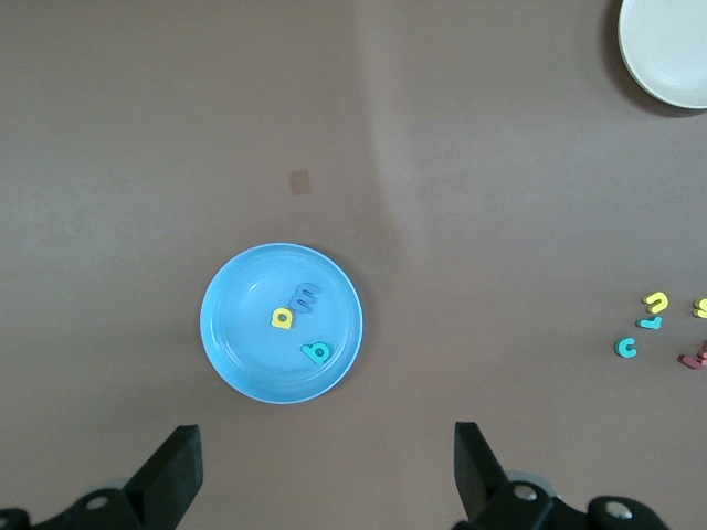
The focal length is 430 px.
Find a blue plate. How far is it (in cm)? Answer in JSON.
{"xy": [281, 308], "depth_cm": 53.3}
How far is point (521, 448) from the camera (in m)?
0.555
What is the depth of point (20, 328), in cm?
54.5
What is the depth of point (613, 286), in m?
0.539
